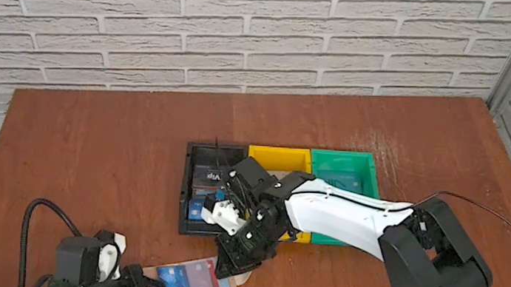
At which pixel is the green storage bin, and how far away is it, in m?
(351, 169), 1.186 m
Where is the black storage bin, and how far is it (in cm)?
(205, 165), 109.6 cm
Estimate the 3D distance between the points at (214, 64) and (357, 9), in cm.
32.9
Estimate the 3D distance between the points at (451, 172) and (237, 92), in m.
0.503
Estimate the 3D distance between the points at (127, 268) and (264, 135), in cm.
48.6
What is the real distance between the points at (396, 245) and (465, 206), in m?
0.108
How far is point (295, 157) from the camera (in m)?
1.050
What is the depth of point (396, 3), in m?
1.101
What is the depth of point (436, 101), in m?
1.272
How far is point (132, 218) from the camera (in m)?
1.038
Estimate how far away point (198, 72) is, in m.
1.232
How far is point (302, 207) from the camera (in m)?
0.711
